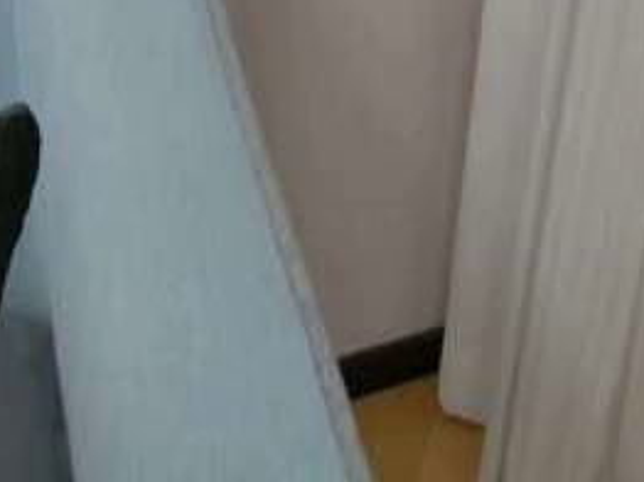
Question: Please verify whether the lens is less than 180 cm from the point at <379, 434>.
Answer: Yes.

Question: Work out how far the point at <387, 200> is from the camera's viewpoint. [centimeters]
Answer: 105.1 cm.

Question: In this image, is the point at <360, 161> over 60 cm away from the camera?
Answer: Yes.

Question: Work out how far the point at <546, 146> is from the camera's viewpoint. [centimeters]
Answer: 84.4 cm.

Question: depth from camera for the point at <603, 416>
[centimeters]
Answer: 89.4 cm.

